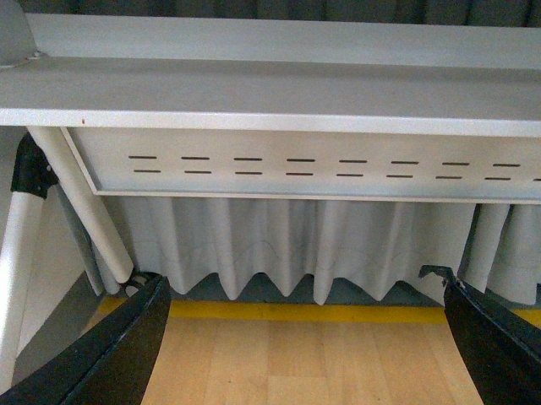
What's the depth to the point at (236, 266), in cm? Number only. 78.2
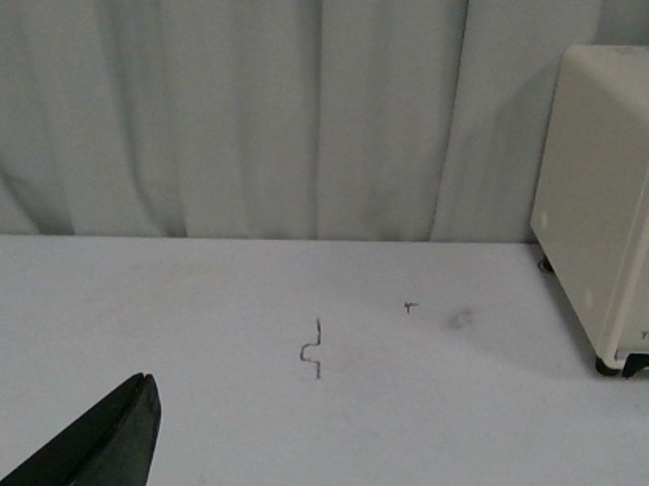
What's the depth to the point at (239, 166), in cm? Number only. 58.1
